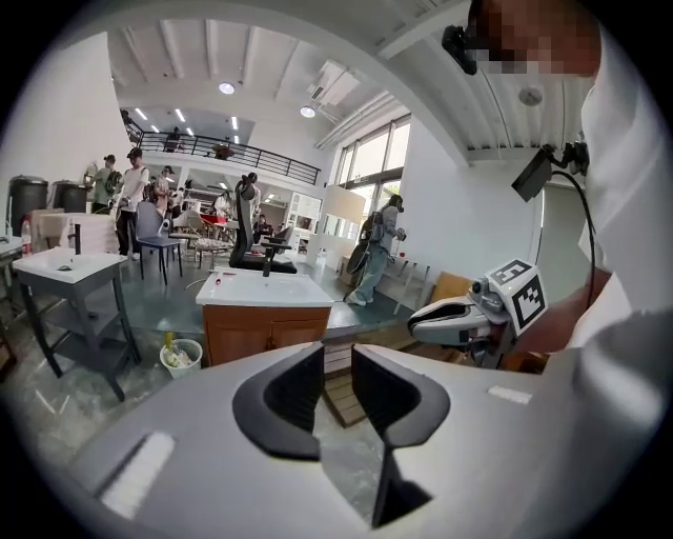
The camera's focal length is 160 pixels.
Depth-wise, the point at [467, 267] or the point at [245, 336]: which comes first?
[a] the point at [467, 267] [b] the point at [245, 336]
-> b
Which is the closer of the two, the point at [280, 181] or the point at [353, 201]?
[a] the point at [353, 201] [b] the point at [280, 181]
-> a
Give the depth of the point at [415, 208] relative to the camera.
[a] 0.77 metres [b] 4.74 metres [c] 1.41 metres [d] 2.59 metres
-> d
What distance is the point at [379, 339] from the camera at?
[a] 1.59 metres [b] 2.57 metres [c] 6.71 metres [d] 4.15 metres
-> a
What depth would a depth sensor at the camera report for the point at [320, 227]?
[a] 2.44 metres [b] 3.56 metres
-> b
